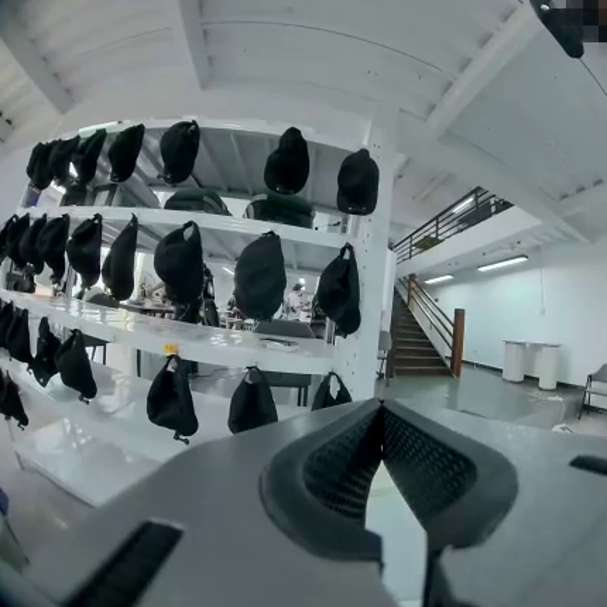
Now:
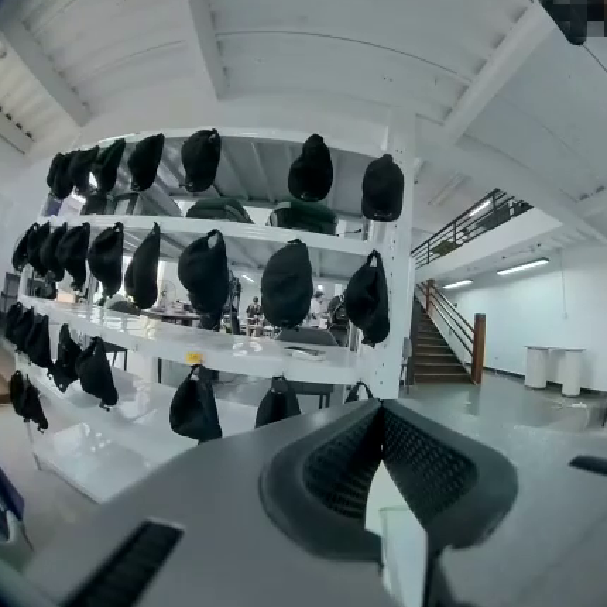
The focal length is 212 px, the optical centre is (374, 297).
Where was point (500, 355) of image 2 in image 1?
[479, 348]
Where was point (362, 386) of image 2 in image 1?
[333, 376]
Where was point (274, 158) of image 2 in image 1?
[253, 150]
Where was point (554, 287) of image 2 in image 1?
[532, 284]
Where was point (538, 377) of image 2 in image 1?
[516, 371]
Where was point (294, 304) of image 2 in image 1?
[266, 295]
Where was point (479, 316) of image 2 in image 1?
[458, 311]
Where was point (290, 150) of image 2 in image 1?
[268, 142]
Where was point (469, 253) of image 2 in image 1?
[450, 248]
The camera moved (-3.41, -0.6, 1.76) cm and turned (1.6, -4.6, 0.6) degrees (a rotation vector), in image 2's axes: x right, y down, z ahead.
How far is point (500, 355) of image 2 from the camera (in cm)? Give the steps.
Same point in image 1: (479, 348)
Lens distortion: too large to triangulate
Depth ≈ 424.3 cm
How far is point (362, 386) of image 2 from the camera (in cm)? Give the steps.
Same point in image 1: (333, 376)
Lens distortion: small
Corrected for the turn = (333, 376) rotated by (-1.6, 4.6, -0.6) degrees = (351, 382)
Shift in x = 351 − 362 = -11 px
Pixels from centre = 351 − 374 = -23 px
Depth = (focal length × move right − pixels from centre × move ahead) / shift = (212 × (-3.41) − (-23) × 1.76) / (-11) = (-722.92 − (-40.48)) / (-11) = -682.44 / (-11) = 62.0 cm
